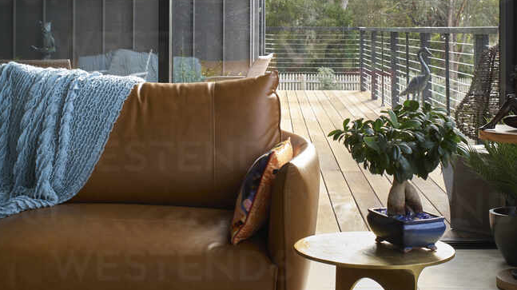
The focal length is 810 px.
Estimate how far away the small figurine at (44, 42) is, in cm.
396.1
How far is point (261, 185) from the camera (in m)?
2.412
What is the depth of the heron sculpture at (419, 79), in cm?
407.8
